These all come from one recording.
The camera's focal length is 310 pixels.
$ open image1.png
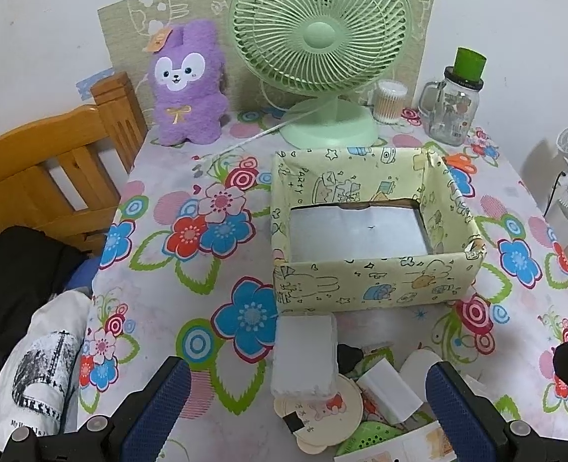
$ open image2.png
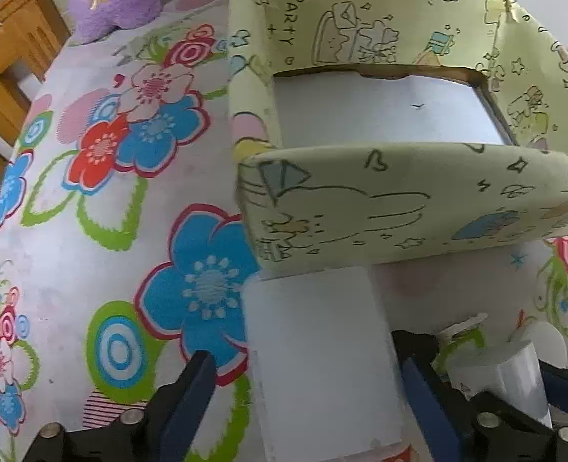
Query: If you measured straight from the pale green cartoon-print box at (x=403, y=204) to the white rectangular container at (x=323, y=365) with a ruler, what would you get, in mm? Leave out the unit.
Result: 70
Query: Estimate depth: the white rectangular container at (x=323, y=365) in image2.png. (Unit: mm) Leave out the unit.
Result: 113
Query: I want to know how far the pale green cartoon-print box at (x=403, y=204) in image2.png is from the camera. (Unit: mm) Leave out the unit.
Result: 85
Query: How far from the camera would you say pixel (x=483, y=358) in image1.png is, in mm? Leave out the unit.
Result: 267
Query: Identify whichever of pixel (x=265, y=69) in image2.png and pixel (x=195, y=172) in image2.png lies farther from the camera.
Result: pixel (x=195, y=172) in image2.png
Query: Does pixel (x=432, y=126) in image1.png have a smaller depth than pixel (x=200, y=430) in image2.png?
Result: no
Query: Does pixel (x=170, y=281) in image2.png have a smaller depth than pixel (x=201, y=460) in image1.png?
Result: yes
